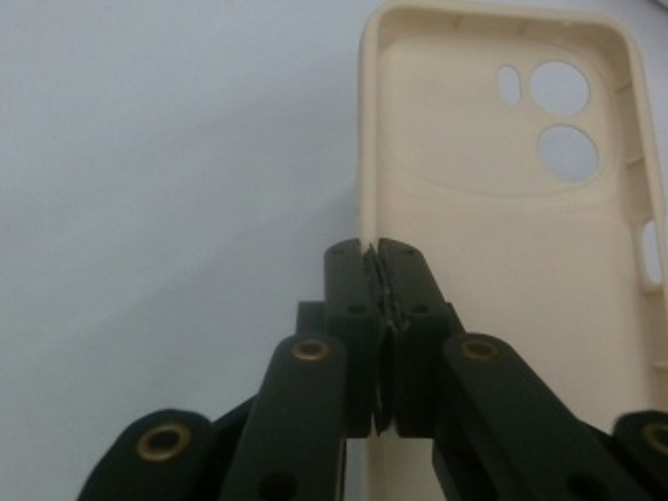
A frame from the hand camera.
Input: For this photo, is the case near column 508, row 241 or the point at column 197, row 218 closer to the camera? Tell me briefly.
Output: The case near column 508, row 241, I think.
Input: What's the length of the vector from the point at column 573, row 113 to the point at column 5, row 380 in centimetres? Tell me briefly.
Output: Somewhere around 18.0 centimeters.
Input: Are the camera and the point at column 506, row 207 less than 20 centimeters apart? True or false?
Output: true
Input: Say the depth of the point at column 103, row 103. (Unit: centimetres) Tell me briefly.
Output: Roughly 18.5 centimeters from the viewpoint.
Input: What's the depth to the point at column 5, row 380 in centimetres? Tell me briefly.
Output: 13.6 centimeters from the camera.
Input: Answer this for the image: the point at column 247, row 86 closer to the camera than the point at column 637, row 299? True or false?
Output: false
